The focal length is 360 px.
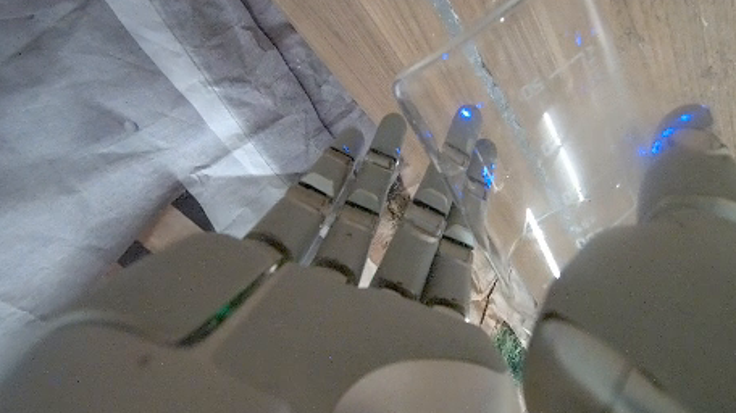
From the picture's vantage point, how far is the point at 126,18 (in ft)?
1.20

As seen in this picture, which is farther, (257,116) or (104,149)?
(257,116)

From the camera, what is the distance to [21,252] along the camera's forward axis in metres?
0.36

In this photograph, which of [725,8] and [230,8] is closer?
[725,8]

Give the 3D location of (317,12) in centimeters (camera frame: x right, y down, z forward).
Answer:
(-4.9, -18.4, 37.5)

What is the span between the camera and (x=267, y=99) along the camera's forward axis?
1.461ft

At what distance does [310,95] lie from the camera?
1.553 ft

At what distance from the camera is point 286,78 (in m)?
0.45

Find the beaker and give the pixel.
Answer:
(536, 105)

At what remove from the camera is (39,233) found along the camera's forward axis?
1.205ft

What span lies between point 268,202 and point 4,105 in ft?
0.77

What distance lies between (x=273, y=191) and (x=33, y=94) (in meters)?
0.22

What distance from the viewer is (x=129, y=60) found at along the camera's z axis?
371 millimetres

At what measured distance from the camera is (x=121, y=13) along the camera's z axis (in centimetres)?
36.4

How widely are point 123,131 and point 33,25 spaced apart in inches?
3.71

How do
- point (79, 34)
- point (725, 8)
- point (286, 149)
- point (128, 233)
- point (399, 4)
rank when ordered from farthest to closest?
point (286, 149) > point (128, 233) > point (79, 34) > point (399, 4) > point (725, 8)

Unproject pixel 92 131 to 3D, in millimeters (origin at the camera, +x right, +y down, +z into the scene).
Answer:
(-248, -64, 367)

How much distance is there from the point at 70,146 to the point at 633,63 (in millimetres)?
450
